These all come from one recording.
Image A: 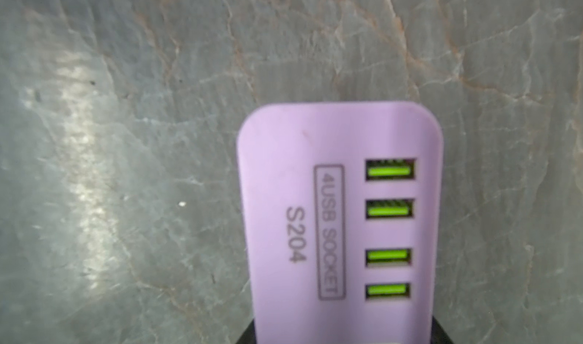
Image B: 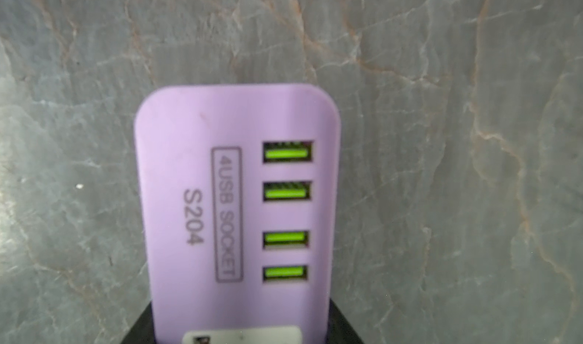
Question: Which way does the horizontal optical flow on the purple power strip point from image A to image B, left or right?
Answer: left

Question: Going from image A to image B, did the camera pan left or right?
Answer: right

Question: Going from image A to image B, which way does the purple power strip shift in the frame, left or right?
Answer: left

